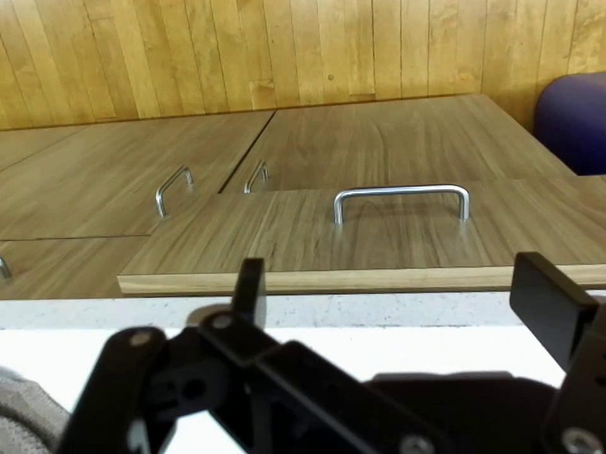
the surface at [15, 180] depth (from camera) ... 0.74 meters
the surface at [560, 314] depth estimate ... 0.13 meters
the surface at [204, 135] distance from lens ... 0.88 meters
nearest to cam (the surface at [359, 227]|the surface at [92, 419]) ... The surface at [92, 419]
